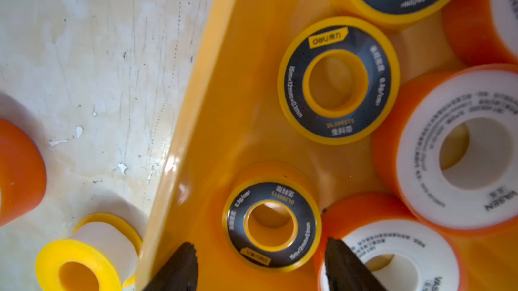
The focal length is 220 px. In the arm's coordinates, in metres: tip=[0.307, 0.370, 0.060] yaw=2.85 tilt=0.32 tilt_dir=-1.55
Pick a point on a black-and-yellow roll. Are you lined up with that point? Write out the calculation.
Black-and-yellow roll: at (272, 215)
Going straight down, the gripper lands at: (269, 206)
Offset right in the image: about 0.001 m
Offset up in the image: about -0.006 m
Image right, in the arm's axes = (cos(yaw), sin(yaw)) = (cos(2.85), sin(2.85)) = (-0.958, 0.287)
Image up, in the arm's axes = (-sin(yaw), cos(yaw)) = (-0.287, -0.958)
Move = offset right * image right + offset up * image up = 0.001 * (-0.958, 0.287) + (-0.006) * (-0.287, -0.958) = (0.001, 0.006) m
New position = tip + move = (0.307, 0.370) + (0.001, 0.006) = (0.308, 0.376) m
Distance to move = sqrt(0.001^2 + 0.006^2) = 0.006 m
Lined up (within 0.02 m)? 0.006 < 0.02, so yes
